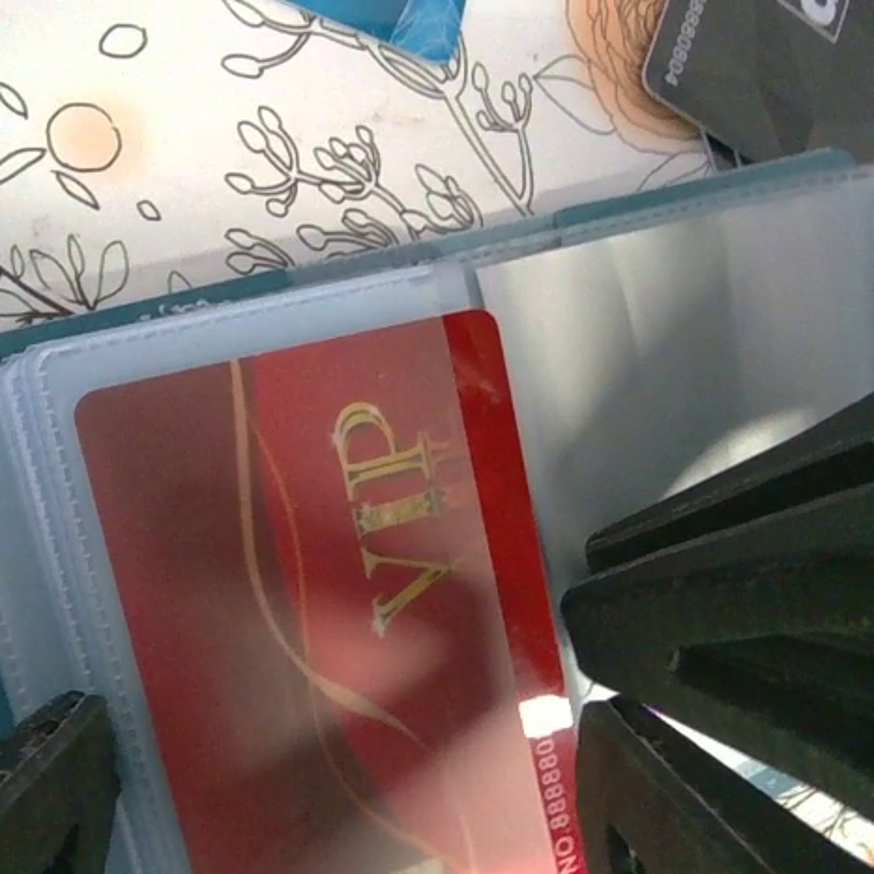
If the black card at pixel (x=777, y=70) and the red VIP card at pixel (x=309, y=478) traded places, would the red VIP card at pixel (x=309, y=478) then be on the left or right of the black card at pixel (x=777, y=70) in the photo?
right
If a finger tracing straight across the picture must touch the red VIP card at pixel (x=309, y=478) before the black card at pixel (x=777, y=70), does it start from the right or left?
left
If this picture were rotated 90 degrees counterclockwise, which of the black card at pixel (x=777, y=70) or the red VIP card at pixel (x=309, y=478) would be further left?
the black card
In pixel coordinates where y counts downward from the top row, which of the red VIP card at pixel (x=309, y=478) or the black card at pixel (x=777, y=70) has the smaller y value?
the black card
